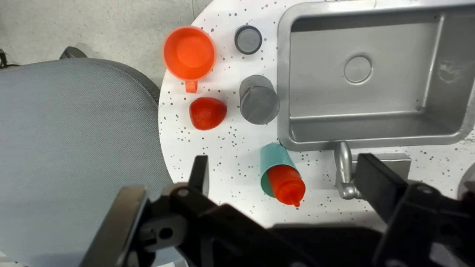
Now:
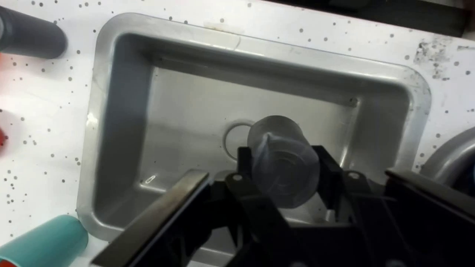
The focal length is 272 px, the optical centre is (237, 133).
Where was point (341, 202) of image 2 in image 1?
on the gripper
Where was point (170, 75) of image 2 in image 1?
[301, 35]
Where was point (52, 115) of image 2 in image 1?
hidden
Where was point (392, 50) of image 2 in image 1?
out of view
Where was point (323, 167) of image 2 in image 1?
on the gripper
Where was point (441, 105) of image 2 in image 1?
out of view
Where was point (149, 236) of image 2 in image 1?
on the gripper
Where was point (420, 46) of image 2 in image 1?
out of view
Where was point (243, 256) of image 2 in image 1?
on the gripper
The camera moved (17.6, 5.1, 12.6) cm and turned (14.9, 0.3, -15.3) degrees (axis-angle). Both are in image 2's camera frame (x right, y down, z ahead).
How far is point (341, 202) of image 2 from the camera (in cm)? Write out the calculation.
Match in image 1: it moves with the camera, so can't triangulate
Estimated depth ≈ 12.1 cm
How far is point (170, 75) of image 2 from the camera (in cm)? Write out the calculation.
Match in image 1: (301, 35)
Lens distortion: small
Corrected for the turn = (301, 35) rotated by (-14.9, -0.3, 15.3) degrees = (310, 128)
Disparity in x = 310 - 170 = 140 px
Pixels from centre = 310 - 237 = 73 px
Depth = (focal length · move right - pixels from centre · move ahead) / disparity = (272 · 17.6 - 73 · 12.6) / 140 = (4787.2 - 919.8) / 140 = 3867.4 / 140 = 27.6 cm
